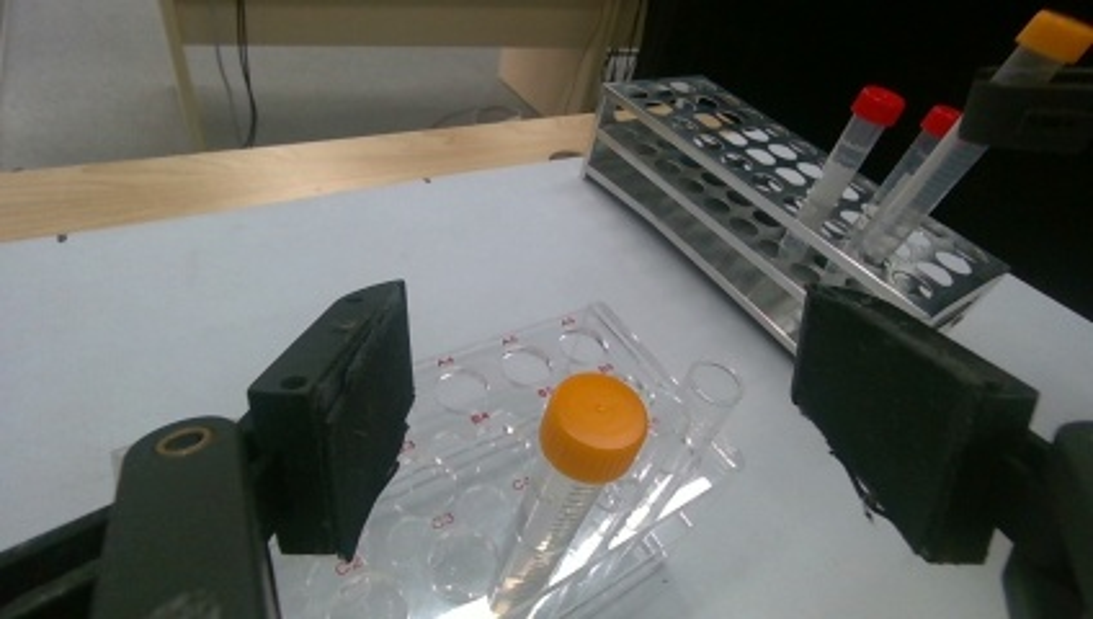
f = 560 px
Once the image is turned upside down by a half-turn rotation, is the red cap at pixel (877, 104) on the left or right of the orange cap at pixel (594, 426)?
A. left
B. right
A
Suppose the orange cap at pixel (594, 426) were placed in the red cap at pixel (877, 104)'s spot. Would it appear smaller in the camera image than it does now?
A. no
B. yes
B
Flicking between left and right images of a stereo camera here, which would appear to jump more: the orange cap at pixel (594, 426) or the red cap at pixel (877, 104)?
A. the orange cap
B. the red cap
A
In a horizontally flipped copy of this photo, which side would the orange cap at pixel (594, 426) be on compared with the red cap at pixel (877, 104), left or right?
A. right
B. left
A
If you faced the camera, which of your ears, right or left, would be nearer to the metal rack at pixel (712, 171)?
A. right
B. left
B
